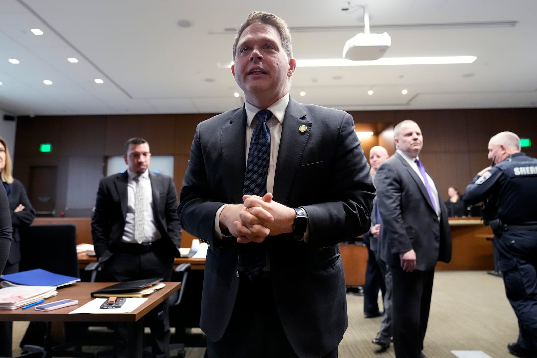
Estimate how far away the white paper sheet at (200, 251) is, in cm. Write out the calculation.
Edges: (204, 242), (195, 258)
True span ≈ 16.8 cm
Span in pixels = sqrt((204 - 195)^2 + (258 - 242)^2) = 18 px
Focal length ≈ 330 px
Distance from the camera = focal length * true span / span in pixels = 330 * 16.8 / 18 = 308.0 cm
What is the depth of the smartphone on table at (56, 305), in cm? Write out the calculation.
Edges: (35, 309), (77, 300)
True span ≈ 19.0 cm
Span in pixels = sqrt((77 - 35)^2 + (309 - 300)^2) = 43 px
Distance from the camera = focal length * true span / span in pixels = 330 * 19.0 / 43 = 145.8 cm
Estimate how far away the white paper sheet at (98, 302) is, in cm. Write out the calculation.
Edges: (70, 313), (147, 298)
True span ≈ 34.4 cm
Span in pixels = sqrt((147 - 70)^2 + (313 - 298)^2) = 78 px
Distance from the camera = focal length * true span / span in pixels = 330 * 34.4 / 78 = 145.5 cm
